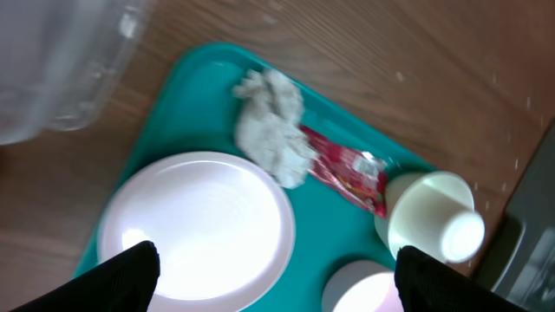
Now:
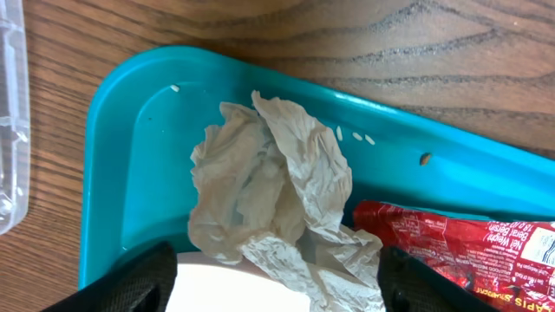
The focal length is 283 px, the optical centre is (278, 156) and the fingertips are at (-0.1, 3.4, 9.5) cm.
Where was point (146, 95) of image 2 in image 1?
[205, 65]
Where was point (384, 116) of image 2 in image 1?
[311, 94]
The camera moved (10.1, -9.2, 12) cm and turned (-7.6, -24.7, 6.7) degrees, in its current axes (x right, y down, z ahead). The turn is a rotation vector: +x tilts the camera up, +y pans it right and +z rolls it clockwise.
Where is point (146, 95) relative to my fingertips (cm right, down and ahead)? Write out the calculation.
Match in image 1: (205, 65)
Lens distortion: small
With the camera's turn undone = (205, 65) rotated by (7.6, 24.7, -6.7) degrees = (316, 26)
Shift in x = 316 - 146 = 170 px
Pixels from centre = 316 - 278 = 38 px
Depth = (focal length × move right - pixels from centre × move ahead) / shift = (283 × 10.1 - 38 × 12) / 170 = (2858.3 - 456) / 170 = 2402.3 / 170 = 14.1 cm
Right of the camera = (x - centre x) × depth / focal length = (146 - 278) × 14.1 / 283 = -6.6 cm
Down from the camera = (y - centre y) × depth / focal length = (95 - 156) × 14.1 / 283 = -3.0 cm
Offset = (right, down, depth) - fingertips = (-6.6, -3.0, 14.1) - (-0.1, 3.4, 9.5) = (-6.5, -6.4, 4.6) cm
Is that point where the fingertips would close? no
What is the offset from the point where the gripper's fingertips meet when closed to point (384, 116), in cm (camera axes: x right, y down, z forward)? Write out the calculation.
Match in image 1: (311, 94)
Lens distortion: small
With the camera's turn undone = (311, 94) rotated by (7.6, 24.7, -6.7) degrees = (443, 27)
Shift in y = 27 - 116 = -89 px
Pixels from centre = 27 - 156 = -129 px
Depth = (focal length × move down - pixels from centre × move ahead) / shift = (283 × (-9.2) - (-129) × 12) / (-89) = (-2603.6 - (-1548)) / (-89) = -1055.6 / (-89) = 11.9 cm
Right of the camera = (x - centre x) × depth / focal length = (384 - 278) × 11.9 / 283 = 4.5 cm
Down from the camera = (y - centre y) × depth / focal length = (116 - 156) × 11.9 / 283 = -1.7 cm
Offset = (right, down, depth) - fingertips = (4.5, -1.7, 11.9) - (-0.1, 3.4, 9.5) = (4.6, -5.1, 2.4) cm
Is that point where the fingertips would close? no
